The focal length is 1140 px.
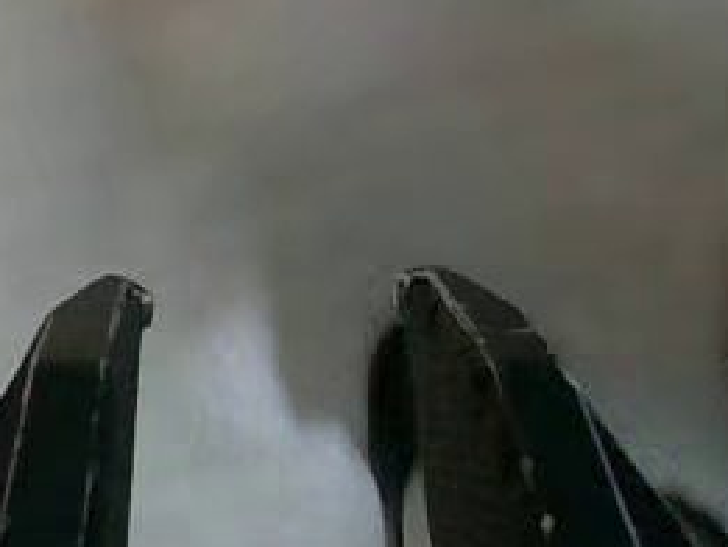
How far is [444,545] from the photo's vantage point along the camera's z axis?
0.101m

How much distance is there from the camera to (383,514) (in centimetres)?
62.1

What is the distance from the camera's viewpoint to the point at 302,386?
61.6 cm

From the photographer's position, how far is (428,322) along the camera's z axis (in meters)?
0.108

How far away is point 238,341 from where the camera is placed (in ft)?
2.012

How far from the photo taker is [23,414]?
0.270ft
